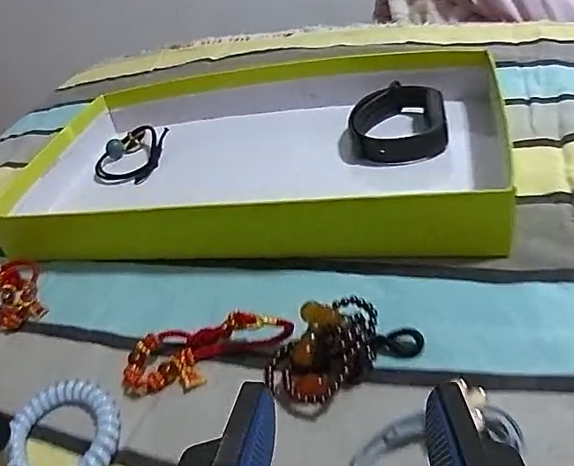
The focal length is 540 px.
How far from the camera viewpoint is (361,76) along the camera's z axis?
13.05 inches

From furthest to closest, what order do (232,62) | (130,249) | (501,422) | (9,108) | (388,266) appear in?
(9,108) > (232,62) > (130,249) > (388,266) > (501,422)

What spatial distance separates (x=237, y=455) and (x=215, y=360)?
11.8cm

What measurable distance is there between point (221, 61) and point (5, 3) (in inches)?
41.42

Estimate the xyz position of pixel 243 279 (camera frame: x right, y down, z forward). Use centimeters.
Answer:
(-1.9, 2.0, 23.8)

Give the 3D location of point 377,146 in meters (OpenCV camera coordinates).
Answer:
(0.046, -0.044, 0.274)

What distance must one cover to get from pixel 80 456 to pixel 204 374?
0.194ft

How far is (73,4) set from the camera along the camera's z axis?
47.53 inches

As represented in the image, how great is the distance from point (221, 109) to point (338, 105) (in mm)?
82

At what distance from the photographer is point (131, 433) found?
18.7cm

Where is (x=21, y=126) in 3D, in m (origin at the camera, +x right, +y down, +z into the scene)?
(-0.264, -0.107, 0.486)

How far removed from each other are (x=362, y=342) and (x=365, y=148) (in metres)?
0.128

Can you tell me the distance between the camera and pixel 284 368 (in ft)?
0.629

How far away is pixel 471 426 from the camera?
92mm

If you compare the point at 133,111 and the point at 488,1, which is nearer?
the point at 133,111

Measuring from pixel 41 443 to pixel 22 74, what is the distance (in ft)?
4.404

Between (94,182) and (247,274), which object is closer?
(247,274)

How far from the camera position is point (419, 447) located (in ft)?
0.518

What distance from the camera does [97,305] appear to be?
24.9cm

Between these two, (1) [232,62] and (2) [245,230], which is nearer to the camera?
(2) [245,230]

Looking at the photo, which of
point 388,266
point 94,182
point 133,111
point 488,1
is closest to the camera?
point 388,266

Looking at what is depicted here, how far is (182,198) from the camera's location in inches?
11.80

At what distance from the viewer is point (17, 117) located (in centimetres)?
134.4
